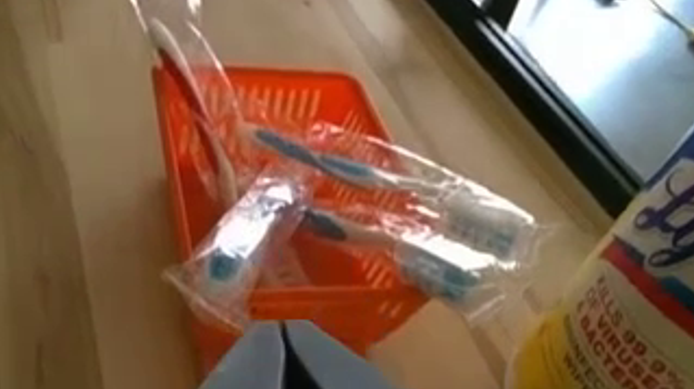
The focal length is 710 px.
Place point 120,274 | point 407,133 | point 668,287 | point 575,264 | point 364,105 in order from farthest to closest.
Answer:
point 407,133 → point 575,264 → point 364,105 → point 120,274 → point 668,287

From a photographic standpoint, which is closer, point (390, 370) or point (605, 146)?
point (390, 370)

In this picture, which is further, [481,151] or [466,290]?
[481,151]

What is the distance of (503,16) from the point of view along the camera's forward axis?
0.634 m

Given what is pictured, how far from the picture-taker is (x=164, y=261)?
33.3 cm

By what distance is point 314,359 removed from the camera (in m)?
0.088

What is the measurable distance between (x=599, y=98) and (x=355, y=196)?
2.293 meters

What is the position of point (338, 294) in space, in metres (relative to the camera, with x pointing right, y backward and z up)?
(-0.004, -0.279, -0.039)

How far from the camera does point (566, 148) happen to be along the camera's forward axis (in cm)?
49.9

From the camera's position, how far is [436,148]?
471 mm

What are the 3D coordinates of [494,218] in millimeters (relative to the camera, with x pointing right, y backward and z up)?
(58, -299, -10)

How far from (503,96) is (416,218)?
26.0cm

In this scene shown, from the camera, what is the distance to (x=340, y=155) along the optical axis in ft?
1.137

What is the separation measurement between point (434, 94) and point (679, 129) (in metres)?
2.155

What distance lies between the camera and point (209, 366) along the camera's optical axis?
0.298 meters

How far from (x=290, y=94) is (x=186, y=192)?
92mm

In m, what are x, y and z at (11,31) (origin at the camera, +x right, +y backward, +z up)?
(-0.219, -0.434, 0.108)

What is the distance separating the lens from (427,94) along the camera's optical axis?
1.693 feet

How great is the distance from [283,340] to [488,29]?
52.0 cm

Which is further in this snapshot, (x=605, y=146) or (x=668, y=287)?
(x=605, y=146)

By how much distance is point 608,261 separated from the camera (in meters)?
0.274

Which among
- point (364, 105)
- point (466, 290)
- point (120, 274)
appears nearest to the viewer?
point (466, 290)

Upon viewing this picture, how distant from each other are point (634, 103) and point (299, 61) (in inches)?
87.28
